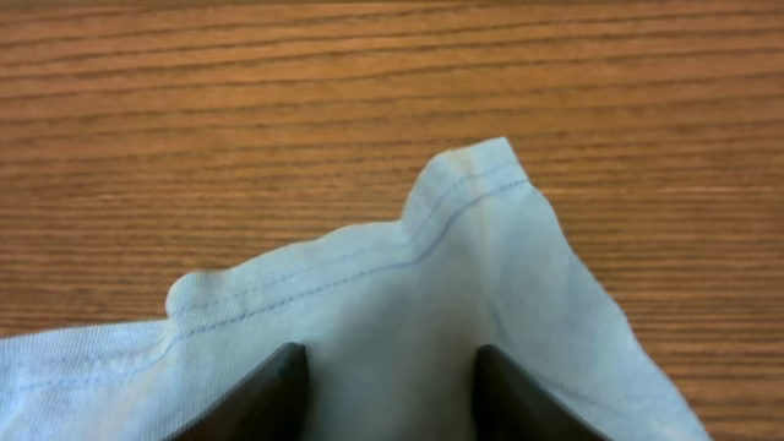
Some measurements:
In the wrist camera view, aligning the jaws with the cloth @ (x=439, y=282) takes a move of 1.4 cm to the right and 0.9 cm up.
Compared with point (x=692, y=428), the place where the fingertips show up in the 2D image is higher.
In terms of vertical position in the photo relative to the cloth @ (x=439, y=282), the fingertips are further down.
